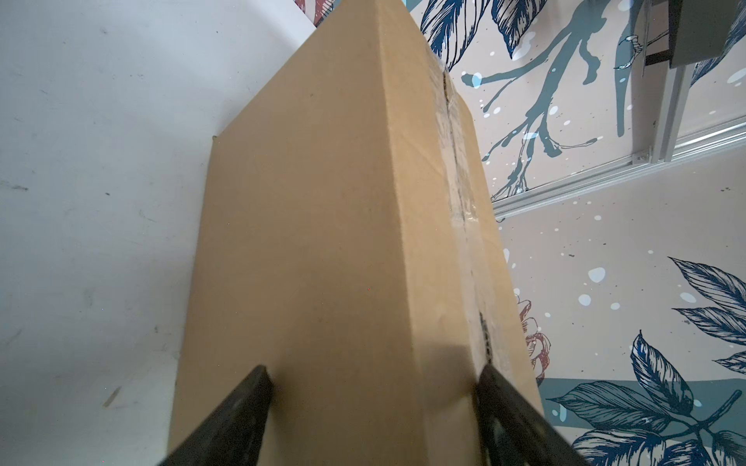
Query: Estimate the distance from the fingertips to the express box at column 315, row 242. Use metres. Reply in plain English.
Result: 0.050 metres, roughly.
